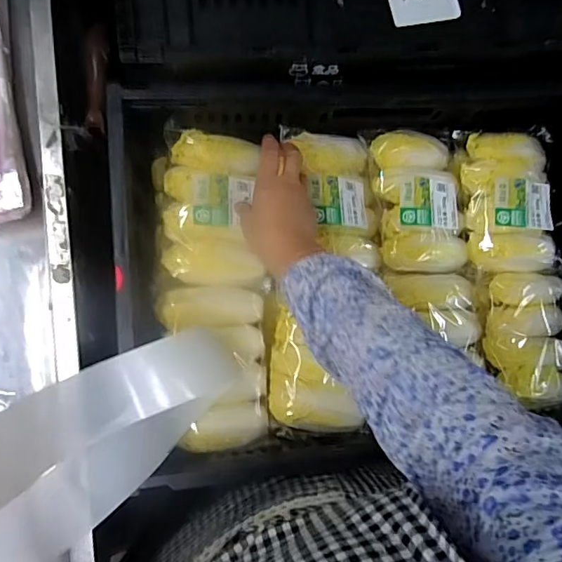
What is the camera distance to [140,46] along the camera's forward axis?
18.46 inches

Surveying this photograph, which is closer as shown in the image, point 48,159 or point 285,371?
point 48,159

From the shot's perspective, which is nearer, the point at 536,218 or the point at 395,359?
the point at 395,359

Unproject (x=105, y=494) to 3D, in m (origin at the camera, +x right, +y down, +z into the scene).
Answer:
(-0.153, 0.188, 0.433)

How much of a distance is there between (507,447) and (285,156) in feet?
1.119

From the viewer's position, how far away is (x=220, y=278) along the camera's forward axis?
21.51 inches

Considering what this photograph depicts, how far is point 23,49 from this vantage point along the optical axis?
48.4 centimetres

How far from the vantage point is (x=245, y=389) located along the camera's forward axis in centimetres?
53.7

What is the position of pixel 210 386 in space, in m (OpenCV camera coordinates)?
(-0.070, 0.106, 0.489)

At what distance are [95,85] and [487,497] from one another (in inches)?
20.23

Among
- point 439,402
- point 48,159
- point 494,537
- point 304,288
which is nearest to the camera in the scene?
point 494,537

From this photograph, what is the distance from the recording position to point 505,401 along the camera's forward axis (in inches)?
12.67

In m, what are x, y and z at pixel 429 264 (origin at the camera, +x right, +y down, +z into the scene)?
(0.181, -0.020, 0.580)

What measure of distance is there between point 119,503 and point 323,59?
18.29 inches

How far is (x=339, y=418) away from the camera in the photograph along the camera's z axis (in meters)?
0.525

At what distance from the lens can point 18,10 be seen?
19.46 inches

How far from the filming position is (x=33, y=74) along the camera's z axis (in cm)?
47.2

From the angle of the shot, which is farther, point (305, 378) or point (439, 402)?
point (305, 378)

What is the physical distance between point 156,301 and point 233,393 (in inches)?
5.19

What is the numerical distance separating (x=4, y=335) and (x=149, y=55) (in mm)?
292

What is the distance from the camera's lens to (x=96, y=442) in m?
0.435

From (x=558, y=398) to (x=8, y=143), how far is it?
0.645 m

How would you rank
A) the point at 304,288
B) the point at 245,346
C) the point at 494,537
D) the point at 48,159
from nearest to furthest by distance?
the point at 494,537, the point at 304,288, the point at 48,159, the point at 245,346
